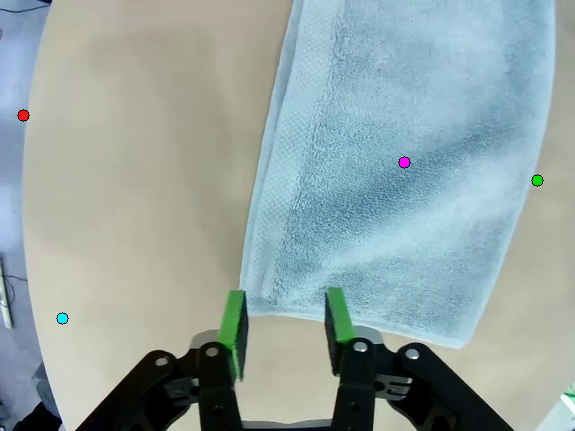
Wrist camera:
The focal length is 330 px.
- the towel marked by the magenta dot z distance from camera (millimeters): 181
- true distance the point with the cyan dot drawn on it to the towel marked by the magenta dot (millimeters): 297
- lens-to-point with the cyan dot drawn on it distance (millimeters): 231
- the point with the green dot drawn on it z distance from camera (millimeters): 180
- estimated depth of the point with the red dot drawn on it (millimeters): 1015
